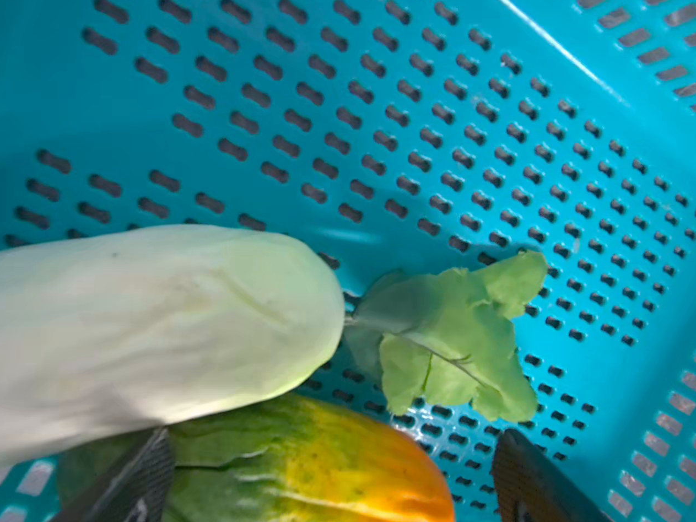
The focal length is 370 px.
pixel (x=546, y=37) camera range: 143 mm
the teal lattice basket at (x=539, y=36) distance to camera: 142 mm
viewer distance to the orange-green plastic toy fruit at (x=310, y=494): 105 mm
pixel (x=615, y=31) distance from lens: 139 mm
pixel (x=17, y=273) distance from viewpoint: 89 mm
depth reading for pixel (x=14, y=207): 109 mm
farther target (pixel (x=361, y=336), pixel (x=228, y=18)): pixel (x=361, y=336)
